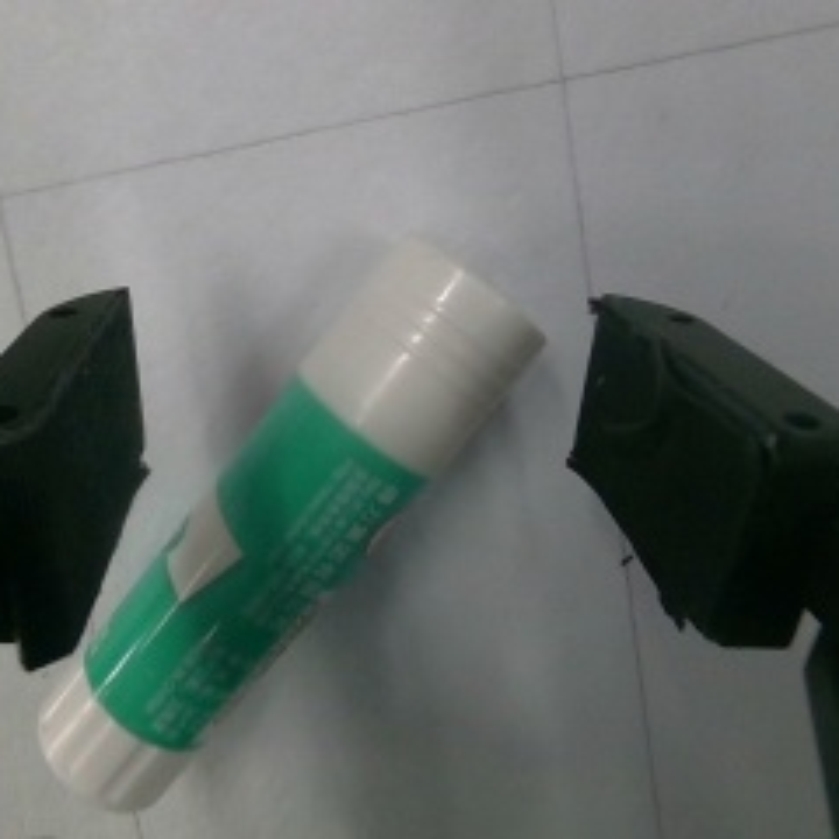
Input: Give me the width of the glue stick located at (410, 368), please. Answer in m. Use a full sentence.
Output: A gripper closing on the glue stick located at (410, 368) needs an opening of about 0.022 metres.
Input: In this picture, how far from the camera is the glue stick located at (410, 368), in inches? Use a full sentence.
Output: The depth of the glue stick located at (410, 368) is 4.0 inches.
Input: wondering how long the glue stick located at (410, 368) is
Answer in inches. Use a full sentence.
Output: The span of the glue stick located at (410, 368) along its longest direction is 3.8 inches.
